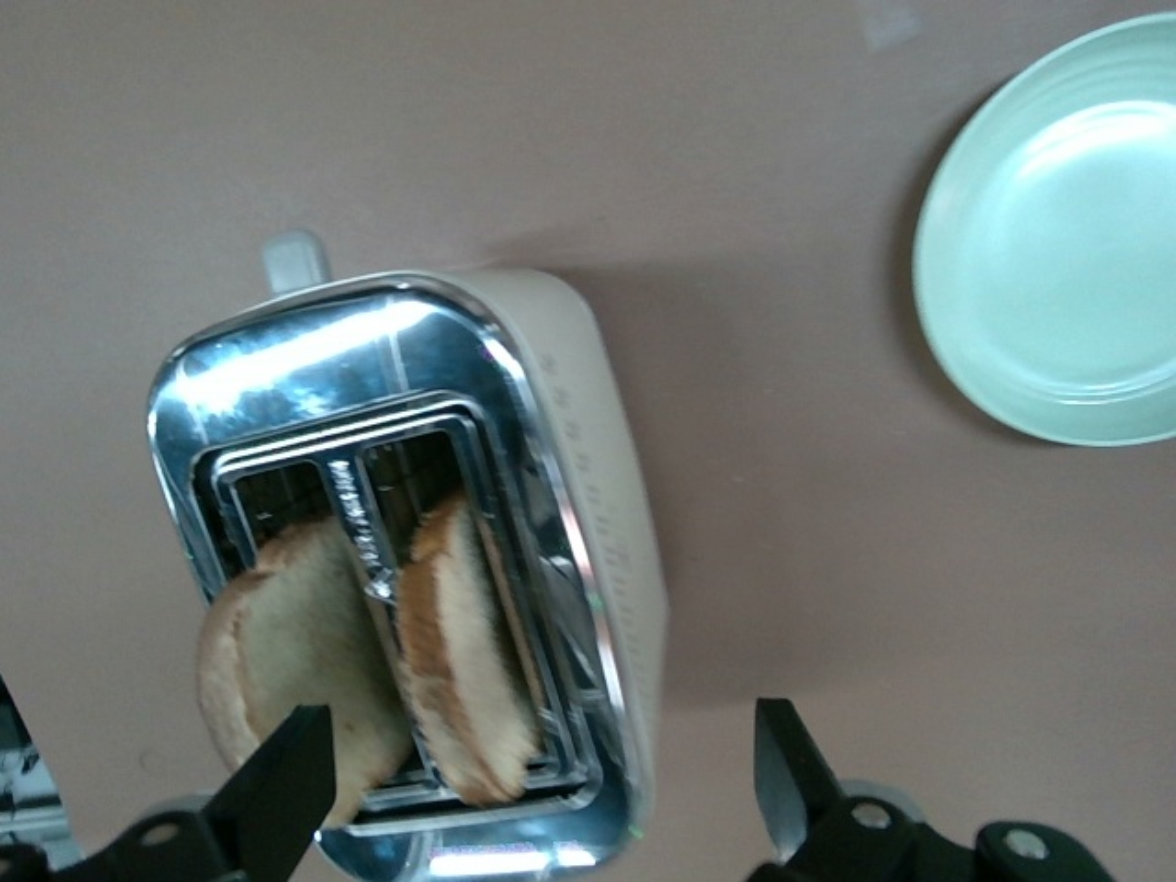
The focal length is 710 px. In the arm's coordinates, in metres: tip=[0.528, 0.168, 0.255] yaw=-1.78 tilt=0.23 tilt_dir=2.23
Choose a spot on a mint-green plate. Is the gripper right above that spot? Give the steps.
Mint-green plate: pixel (1048, 225)
Going straight down, the gripper lands at: (612, 528)
Error right in the picture ≈ 0.205 m
Error up in the picture ≈ 0.116 m
Picture right, in the arm's axes = (cos(yaw), sin(yaw)) = (cos(-1.78), sin(-1.78)) = (-0.208, -0.978)
Picture up, in the arm's axes = (-sin(yaw), cos(yaw)) = (0.978, -0.208)
Move = error right × picture right + error up × picture up = 0.205 × (-0.208, -0.978) + 0.116 × (0.978, -0.208) = (0.071, -0.225) m
New position = tip + move = (0.528, 0.168) + (0.071, -0.225) = (0.599, -0.057) m
Distance to move = √(0.071² + (-0.225)²) = 0.236 m
Lined up (within 0.02 m)? 0.236 ≥ 0.02, so no
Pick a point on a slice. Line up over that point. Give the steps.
Slice: pixel (287, 634)
Going straight down, the gripper lands at: (612, 528)
Error right in the picture ≈ -0.108 m
Error up in the picture ≈ -0.022 m
Picture right, in the arm's axes = (cos(yaw), sin(yaw)) = (cos(-1.78), sin(-1.78)) = (-0.208, -0.978)
Picture up, in the arm's axes = (-sin(yaw), cos(yaw)) = (0.978, -0.208)
Move = error right × picture right + error up × picture up = -0.108 × (-0.208, -0.978) + (-0.022) × (0.978, -0.208) = (0.001, 0.110) m
New position = tip + move = (0.528, 0.168) + (0.001, 0.110) = (0.529, 0.278) m
Distance to move = √(0.001² + 0.110²) = 0.110 m
Already lined up (within 0.02 m)? 0.110 ≥ 0.02, so no
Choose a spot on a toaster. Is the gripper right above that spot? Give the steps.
Toaster: pixel (353, 399)
Going straight down, the gripper lands at: (612, 528)
Error right in the picture ≈ -0.083 m
Error up in the picture ≈ 0.058 m
Picture right, in the arm's axes = (cos(yaw), sin(yaw)) = (cos(-1.78), sin(-1.78)) = (-0.208, -0.978)
Picture up, in the arm's axes = (-sin(yaw), cos(yaw)) = (0.978, -0.208)
Move = error right × picture right + error up × picture up = -0.083 × (-0.208, -0.978) + 0.058 × (0.978, -0.208) = (0.074, 0.069) m
New position = tip + move = (0.528, 0.168) + (0.074, 0.069) = (0.602, 0.237) m
Distance to move = √(0.074² + 0.069²) = 0.101 m
Lined up (within 0.02 m)? 0.101 ≥ 0.02, so no
